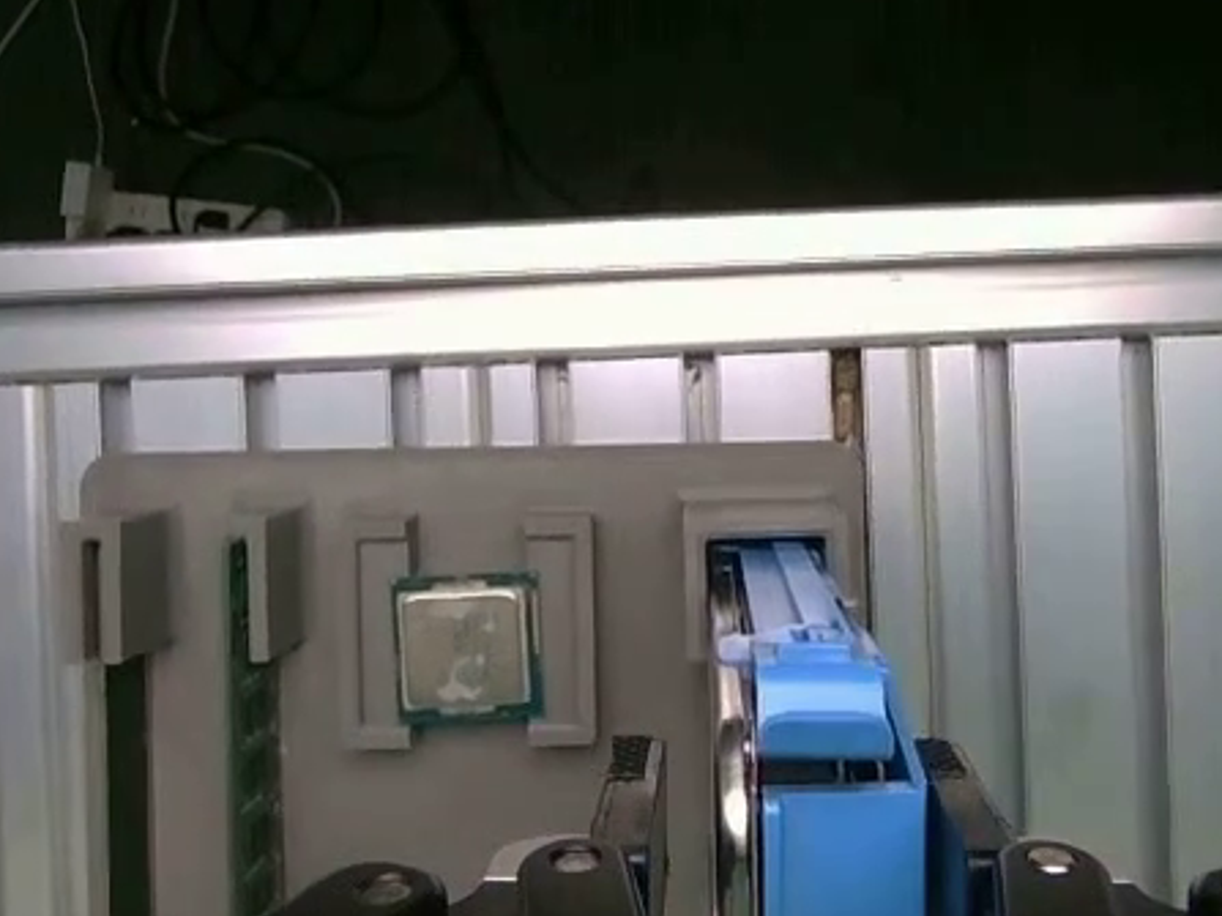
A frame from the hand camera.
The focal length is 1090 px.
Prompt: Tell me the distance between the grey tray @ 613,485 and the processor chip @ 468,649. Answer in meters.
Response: 0.055 meters

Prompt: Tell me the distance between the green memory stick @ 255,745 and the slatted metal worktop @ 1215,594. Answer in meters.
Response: 0.256 meters

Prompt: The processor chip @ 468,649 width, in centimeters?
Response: 3.5 centimeters

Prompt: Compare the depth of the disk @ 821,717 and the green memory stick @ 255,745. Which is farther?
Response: The green memory stick

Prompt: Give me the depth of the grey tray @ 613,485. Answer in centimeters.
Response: 28.5 centimeters

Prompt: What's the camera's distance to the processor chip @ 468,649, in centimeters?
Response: 27.2 centimeters

